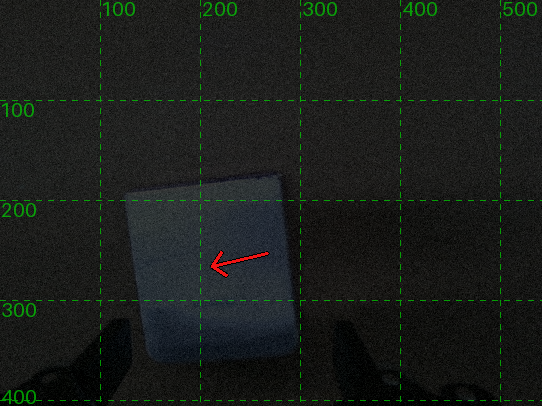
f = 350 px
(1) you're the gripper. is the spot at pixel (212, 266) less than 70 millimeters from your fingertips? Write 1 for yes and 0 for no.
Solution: 1
